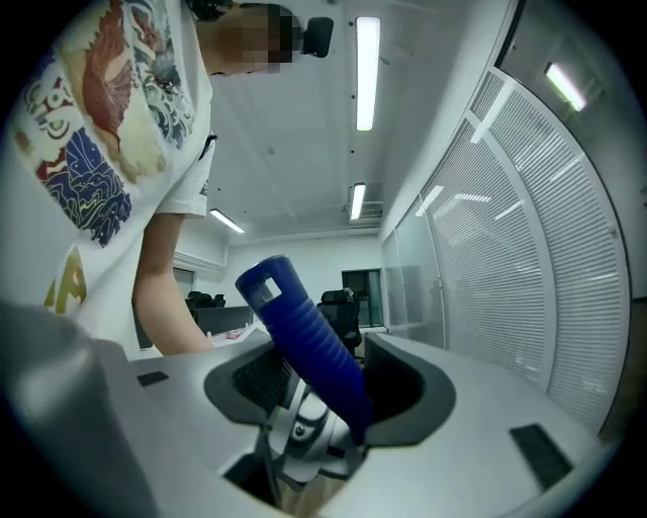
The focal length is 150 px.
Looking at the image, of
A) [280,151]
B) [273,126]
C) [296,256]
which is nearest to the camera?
[273,126]

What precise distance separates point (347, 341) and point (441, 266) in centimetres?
154.8

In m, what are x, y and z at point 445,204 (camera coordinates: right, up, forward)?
(1.480, 0.686, 1.584)

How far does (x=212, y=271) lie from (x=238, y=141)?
4.18 meters

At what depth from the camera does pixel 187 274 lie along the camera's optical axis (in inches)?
145.00

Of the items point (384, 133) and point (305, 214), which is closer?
point (384, 133)

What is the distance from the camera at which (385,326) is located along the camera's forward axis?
411.1 centimetres

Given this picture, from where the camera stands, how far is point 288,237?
4.91 m

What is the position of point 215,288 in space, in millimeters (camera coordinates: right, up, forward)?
(-4070, -1074, 4790)

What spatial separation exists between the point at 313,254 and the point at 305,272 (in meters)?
0.63

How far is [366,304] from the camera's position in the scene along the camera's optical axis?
15.348ft

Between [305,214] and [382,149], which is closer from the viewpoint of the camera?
[382,149]

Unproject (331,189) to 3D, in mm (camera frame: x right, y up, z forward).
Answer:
(96, 1933, 4014)

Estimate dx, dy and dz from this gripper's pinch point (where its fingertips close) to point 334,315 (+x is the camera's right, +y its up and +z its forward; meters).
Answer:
(0.093, -0.688, 1.851)

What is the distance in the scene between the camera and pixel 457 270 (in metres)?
1.41

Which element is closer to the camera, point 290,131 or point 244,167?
point 290,131

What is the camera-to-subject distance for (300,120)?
2.06 m

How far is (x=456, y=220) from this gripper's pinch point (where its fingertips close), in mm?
2017

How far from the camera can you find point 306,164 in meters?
3.09

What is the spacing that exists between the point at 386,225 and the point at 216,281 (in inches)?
240.85

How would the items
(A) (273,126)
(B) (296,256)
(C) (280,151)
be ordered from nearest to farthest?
(A) (273,126), (C) (280,151), (B) (296,256)

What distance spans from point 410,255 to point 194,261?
18.563 feet

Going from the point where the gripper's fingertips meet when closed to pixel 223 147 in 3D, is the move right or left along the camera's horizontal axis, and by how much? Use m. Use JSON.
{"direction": "left", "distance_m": 2.086}

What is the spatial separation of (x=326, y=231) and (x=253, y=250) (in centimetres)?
259.3

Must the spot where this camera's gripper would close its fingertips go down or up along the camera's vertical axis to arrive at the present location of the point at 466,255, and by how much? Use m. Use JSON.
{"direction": "up", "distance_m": 0.094}

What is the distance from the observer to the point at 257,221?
517.1cm

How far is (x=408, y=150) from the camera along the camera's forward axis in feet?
7.77
